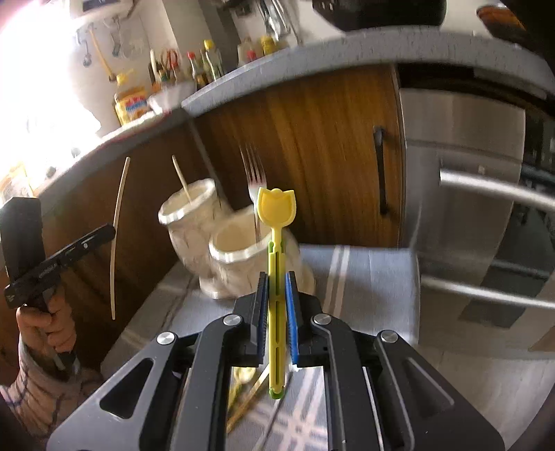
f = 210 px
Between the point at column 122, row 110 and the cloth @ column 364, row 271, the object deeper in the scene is the point at column 122, row 110.
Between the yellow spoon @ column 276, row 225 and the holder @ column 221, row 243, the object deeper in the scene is the holder.
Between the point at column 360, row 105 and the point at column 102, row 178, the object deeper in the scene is the point at column 102, row 178.
